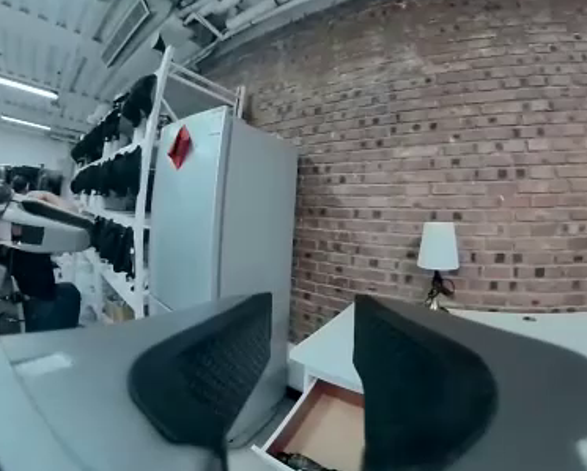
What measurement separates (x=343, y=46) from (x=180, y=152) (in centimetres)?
116.5

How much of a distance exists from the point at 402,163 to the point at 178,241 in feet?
3.698

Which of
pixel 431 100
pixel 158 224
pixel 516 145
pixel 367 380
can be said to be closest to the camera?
pixel 367 380

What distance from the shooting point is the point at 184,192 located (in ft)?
3.478

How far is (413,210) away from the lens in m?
1.026

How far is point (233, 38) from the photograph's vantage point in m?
1.685

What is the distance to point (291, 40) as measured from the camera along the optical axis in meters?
1.394

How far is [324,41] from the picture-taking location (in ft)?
4.043

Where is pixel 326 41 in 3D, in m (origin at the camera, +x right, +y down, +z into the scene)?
(0.210, -1.255, 1.224)

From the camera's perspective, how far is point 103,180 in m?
1.467

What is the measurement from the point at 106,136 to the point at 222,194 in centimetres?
154.0

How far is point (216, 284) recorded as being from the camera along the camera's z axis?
1.001m

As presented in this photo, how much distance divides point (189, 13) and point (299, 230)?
2162mm

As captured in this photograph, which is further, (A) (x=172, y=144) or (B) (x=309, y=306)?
(B) (x=309, y=306)

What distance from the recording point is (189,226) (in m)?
1.044

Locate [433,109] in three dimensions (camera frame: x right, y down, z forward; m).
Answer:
(0.671, -0.568, 0.914)

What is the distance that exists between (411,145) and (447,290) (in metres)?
0.685

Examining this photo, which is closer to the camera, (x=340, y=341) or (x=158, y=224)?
(x=340, y=341)

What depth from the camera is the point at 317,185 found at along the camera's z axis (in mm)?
1326

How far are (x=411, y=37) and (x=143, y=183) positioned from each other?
1.703 m

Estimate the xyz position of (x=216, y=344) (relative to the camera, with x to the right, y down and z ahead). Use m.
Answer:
(-0.026, 0.038, 0.081)

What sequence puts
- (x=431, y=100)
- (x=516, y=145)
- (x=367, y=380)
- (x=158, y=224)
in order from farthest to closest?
(x=158, y=224), (x=431, y=100), (x=516, y=145), (x=367, y=380)
